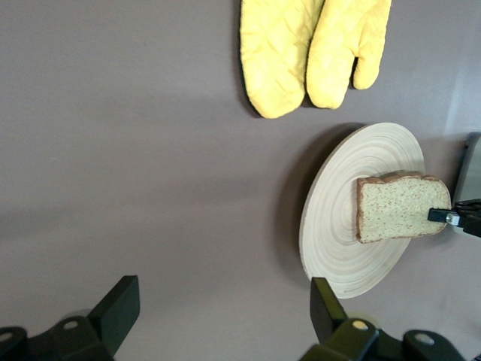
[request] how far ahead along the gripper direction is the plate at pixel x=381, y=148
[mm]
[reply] Roughly 320 mm.
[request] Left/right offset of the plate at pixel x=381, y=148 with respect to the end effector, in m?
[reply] For the plate at pixel x=381, y=148: 0.236 m to the right.
